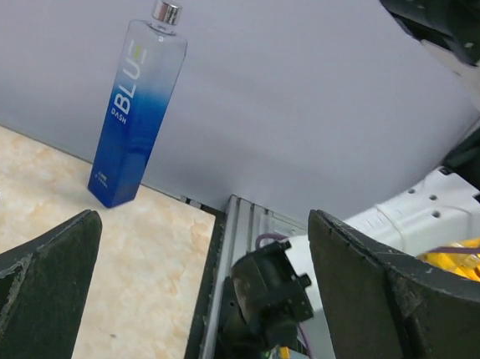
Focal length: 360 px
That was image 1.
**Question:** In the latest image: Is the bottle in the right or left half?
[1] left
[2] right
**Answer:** 1

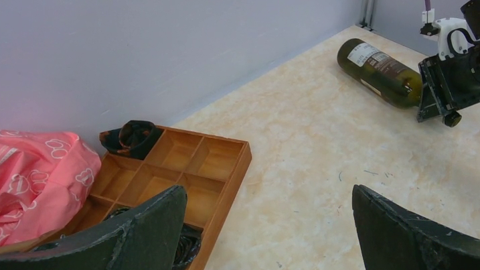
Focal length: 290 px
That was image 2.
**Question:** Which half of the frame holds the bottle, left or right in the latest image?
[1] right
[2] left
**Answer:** 1

